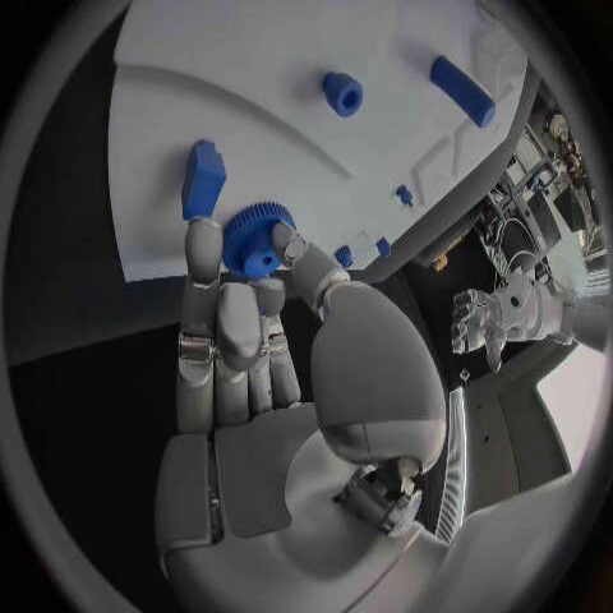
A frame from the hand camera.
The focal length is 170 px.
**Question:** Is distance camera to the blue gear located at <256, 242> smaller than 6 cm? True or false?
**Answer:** false

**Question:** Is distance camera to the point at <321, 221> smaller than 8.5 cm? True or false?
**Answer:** false

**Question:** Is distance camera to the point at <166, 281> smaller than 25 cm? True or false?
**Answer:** true

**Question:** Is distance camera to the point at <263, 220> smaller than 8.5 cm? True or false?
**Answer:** false

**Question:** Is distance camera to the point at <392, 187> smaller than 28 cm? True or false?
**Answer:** true

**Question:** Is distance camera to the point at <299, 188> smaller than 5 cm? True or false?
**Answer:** false

